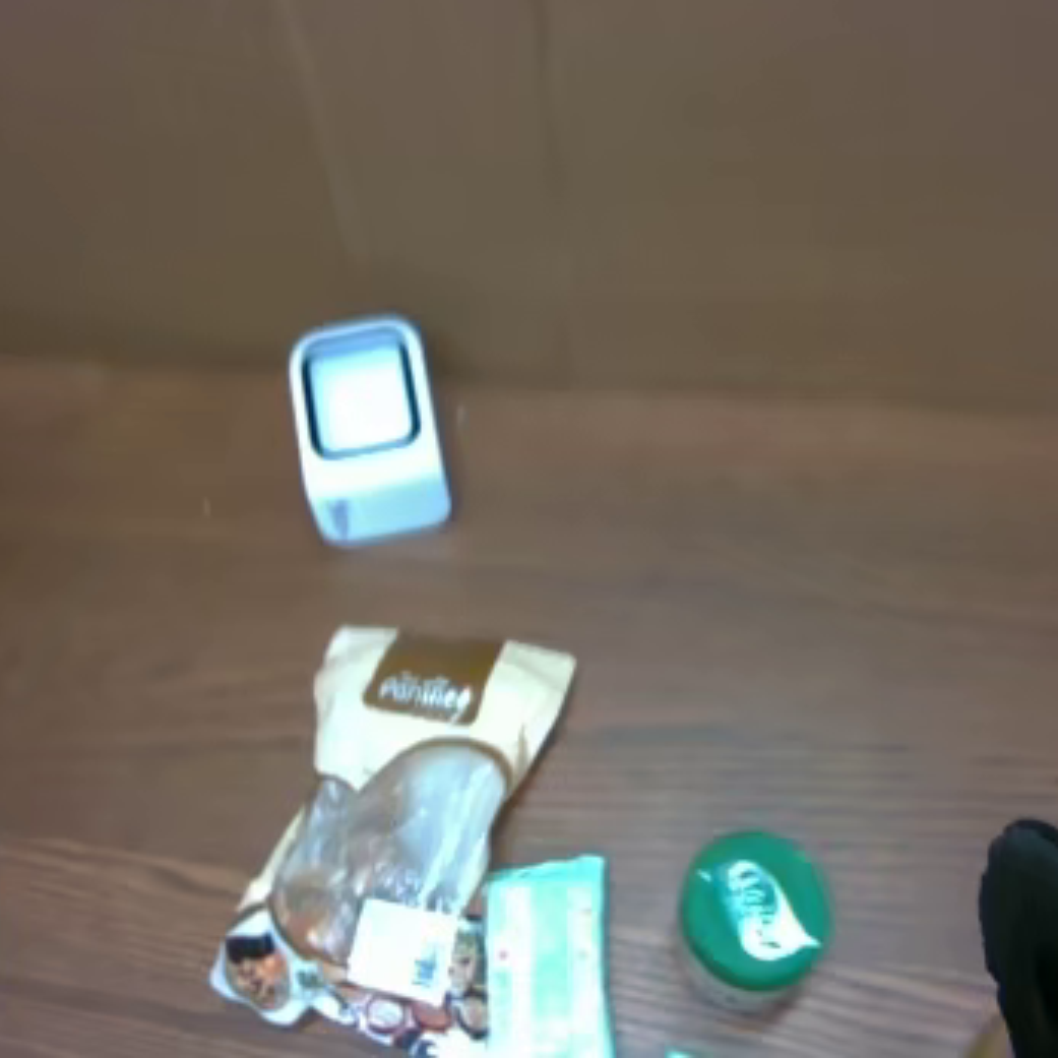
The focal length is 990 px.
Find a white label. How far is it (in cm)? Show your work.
Location: (400, 955)
Edge pixels: (353, 940), (449, 962)
Apparent size = sqrt((449 - 353)^2 + (962 - 940)^2) = 98 px
Physical size: about 4.9 cm
Depth = focal length * physical size / apparent size = 990 * 4.9 / 98 = 49.5 cm
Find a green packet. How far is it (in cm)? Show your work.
Location: (541, 900)
Edge pixels: (492, 960), (602, 957)
Apparent size = sqrt((602 - 492)^2 + (960 - 957)^2) = 110 px
Physical size: about 5.5 cm
Depth = focal length * physical size / apparent size = 990 * 5.5 / 110 = 49.5 cm
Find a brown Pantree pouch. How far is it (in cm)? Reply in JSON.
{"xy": [434, 705], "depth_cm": 56.3}
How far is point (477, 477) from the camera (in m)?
0.696
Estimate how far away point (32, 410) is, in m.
0.787
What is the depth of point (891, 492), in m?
0.649
